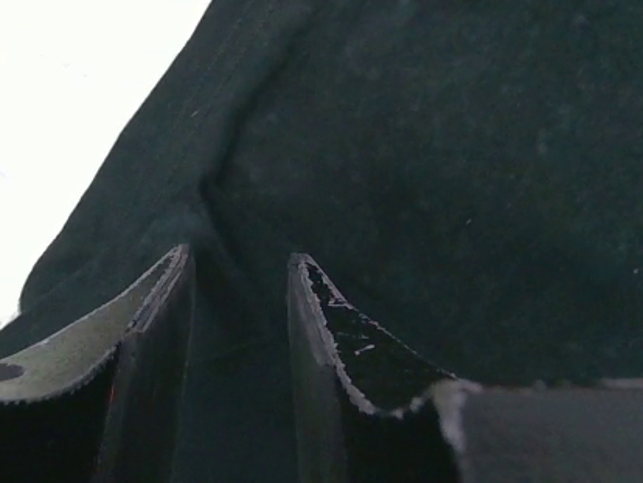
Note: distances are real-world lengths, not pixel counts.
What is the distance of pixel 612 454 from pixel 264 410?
0.500 feet

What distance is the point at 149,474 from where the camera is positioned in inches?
3.65

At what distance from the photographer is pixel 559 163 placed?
0.588 feet

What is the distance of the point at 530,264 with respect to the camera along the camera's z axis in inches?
7.21

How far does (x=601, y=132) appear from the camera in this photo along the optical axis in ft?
0.585

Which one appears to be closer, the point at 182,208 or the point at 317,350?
the point at 317,350

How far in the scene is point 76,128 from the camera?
0.572ft

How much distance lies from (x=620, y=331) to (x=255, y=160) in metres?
0.117

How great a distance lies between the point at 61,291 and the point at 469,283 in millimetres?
120

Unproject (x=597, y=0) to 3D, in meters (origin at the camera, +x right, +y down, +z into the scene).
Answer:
(0.077, -0.068, 0.172)

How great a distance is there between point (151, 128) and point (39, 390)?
0.123m

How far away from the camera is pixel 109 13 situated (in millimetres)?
170

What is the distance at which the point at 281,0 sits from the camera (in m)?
0.169

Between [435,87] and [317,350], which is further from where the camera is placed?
[435,87]

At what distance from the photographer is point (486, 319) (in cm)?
18.5

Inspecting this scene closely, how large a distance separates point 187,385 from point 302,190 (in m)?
0.065

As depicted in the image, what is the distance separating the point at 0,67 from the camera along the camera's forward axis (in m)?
0.171

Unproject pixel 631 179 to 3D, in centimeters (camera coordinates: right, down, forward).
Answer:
(8.8, -1.8, 18.1)

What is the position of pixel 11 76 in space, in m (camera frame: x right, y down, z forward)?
(-0.093, -0.049, 0.171)

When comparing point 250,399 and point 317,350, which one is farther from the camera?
point 250,399

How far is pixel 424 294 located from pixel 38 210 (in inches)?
4.67
